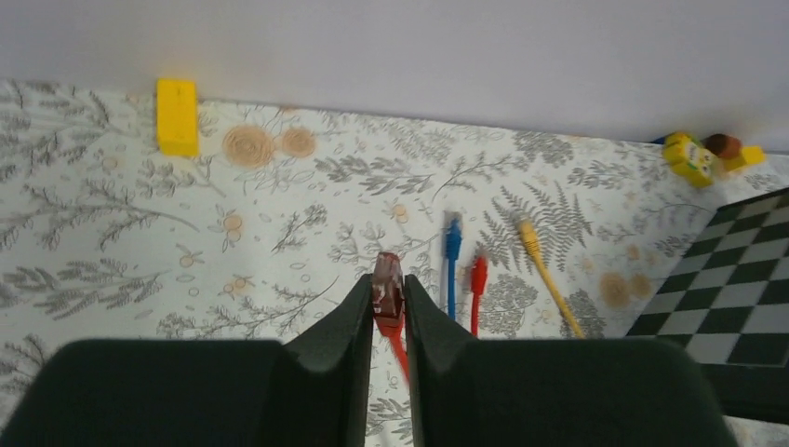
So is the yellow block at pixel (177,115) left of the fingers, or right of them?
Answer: left
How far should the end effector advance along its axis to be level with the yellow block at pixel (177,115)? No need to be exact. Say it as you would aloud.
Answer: one hundred sixty-five millimetres
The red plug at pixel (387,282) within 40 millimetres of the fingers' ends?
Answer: yep
